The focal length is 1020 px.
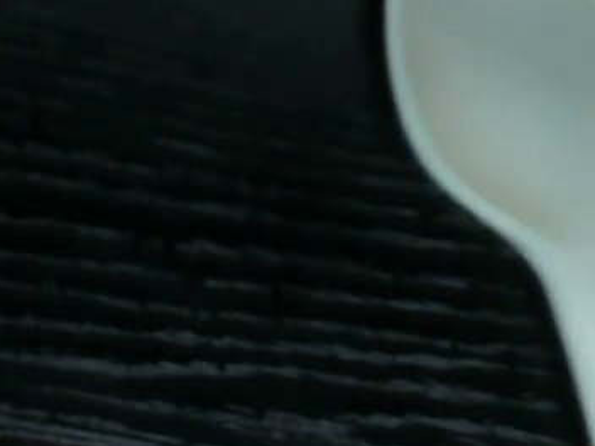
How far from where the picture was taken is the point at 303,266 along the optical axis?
173 mm

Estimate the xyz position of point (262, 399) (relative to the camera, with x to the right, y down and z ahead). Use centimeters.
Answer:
(-0.6, 3.0, 17.2)

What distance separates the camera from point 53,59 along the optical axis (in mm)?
167

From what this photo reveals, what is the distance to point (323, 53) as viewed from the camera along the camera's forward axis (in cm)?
17.2

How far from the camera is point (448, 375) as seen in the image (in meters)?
0.176

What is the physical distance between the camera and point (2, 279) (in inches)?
6.53

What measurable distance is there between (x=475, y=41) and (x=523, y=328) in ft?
0.164

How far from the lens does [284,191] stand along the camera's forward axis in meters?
0.172

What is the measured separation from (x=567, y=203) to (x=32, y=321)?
3.66 inches

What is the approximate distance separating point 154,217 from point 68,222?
14 millimetres

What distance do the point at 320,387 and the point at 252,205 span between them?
0.109 ft

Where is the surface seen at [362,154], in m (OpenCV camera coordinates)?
(0.011, -0.012, 0.174)

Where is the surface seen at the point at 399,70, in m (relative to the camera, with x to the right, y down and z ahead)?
(0.017, -0.026, 0.174)

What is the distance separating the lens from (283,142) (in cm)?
17.2

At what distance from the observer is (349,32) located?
17.3 centimetres

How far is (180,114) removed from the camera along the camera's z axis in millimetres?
170

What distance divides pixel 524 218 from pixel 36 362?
86 mm

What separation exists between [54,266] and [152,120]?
0.029 metres
